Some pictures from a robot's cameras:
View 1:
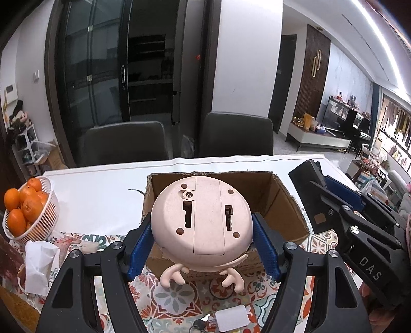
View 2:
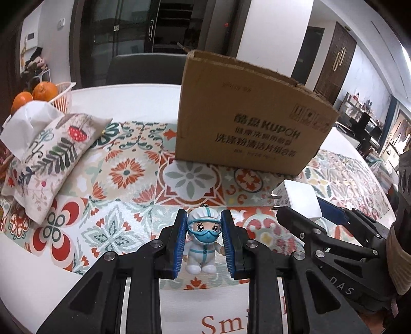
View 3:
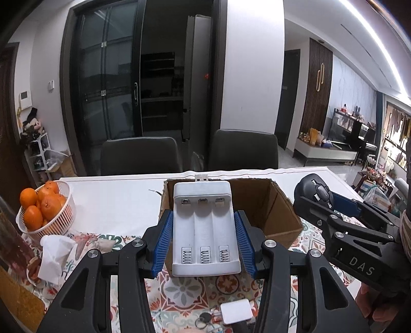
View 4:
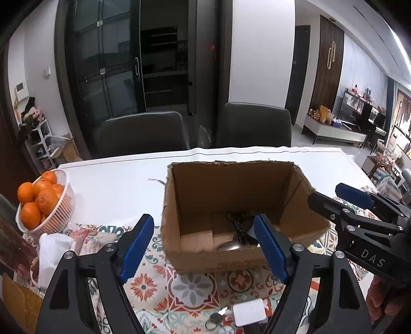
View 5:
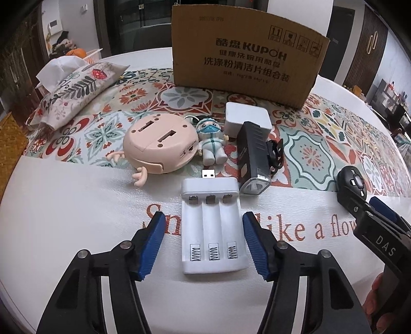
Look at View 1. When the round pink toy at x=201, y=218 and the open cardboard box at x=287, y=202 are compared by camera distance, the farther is the open cardboard box.
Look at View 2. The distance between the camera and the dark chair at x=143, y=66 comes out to 491 millimetres.
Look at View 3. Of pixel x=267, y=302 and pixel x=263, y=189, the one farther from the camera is pixel x=263, y=189.
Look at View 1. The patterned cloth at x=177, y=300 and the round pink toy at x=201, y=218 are 243 millimetres apart.
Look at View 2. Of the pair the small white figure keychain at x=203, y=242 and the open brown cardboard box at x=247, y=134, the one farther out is the open brown cardboard box.
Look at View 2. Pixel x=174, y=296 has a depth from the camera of 117 millimetres.
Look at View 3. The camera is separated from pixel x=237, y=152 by 794 millimetres.
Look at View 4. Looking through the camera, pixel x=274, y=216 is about 335 millimetres away.
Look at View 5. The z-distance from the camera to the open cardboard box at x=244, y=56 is 173 millimetres.
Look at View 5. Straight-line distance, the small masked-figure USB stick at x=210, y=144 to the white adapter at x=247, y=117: 57 millimetres.
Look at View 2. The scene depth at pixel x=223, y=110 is 172 millimetres.
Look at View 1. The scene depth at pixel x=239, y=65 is 1056 millimetres.
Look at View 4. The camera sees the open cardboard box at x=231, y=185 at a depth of 290 millimetres.
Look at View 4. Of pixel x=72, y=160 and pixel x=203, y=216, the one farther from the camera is pixel x=72, y=160.
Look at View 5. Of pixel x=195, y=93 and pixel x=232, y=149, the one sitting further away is pixel x=195, y=93.
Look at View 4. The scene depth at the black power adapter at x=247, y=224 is 309 millimetres.
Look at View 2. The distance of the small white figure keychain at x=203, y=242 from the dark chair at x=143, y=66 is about 659 millimetres.
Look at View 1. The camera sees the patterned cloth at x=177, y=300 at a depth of 215 millimetres.
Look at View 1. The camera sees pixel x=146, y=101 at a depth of 2760 millimetres.
